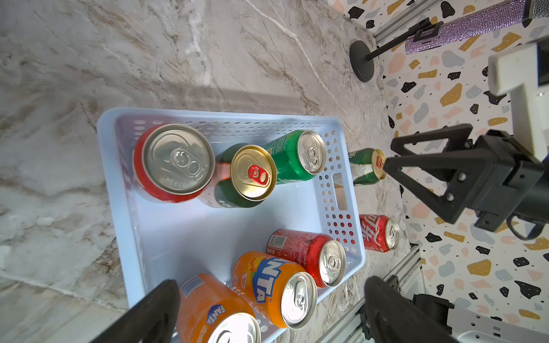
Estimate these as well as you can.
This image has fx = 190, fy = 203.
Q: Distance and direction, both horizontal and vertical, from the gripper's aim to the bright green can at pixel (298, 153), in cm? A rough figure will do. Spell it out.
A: Right by three centimetres, up by one centimetre
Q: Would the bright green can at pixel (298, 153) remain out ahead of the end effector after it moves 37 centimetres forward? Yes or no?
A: No
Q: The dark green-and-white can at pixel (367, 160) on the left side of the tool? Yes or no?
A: No
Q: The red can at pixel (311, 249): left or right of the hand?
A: Right
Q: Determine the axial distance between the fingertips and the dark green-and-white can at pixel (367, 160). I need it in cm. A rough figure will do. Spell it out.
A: Twenty-five centimetres
